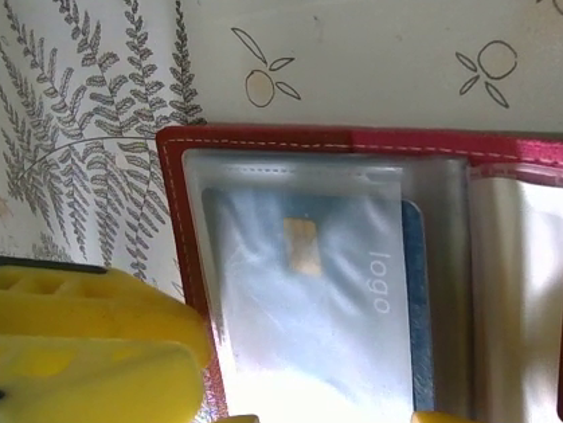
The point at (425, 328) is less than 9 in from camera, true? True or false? True.
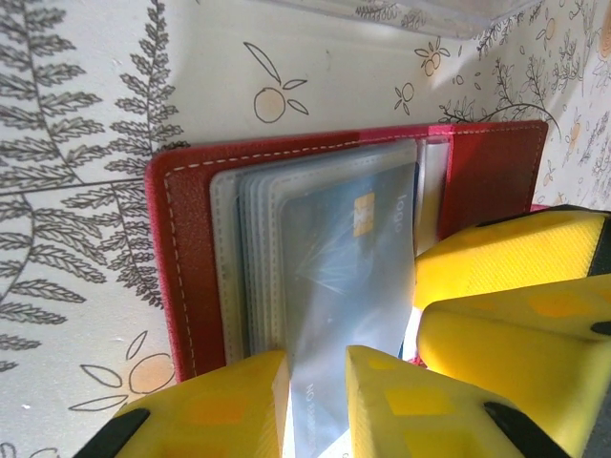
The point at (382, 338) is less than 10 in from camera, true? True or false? True.
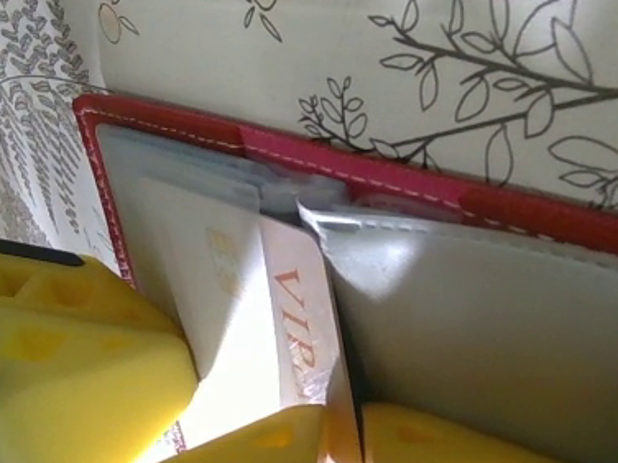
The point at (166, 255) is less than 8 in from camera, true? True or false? True.
